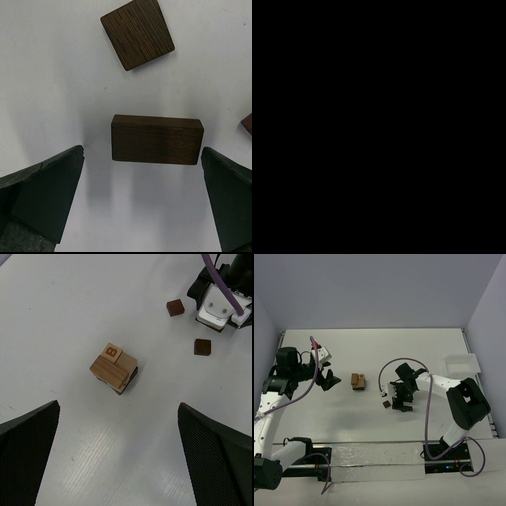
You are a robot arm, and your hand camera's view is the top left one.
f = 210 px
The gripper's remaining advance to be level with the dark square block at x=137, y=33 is 2 centimetres.
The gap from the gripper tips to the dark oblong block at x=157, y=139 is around 2 centimetres.
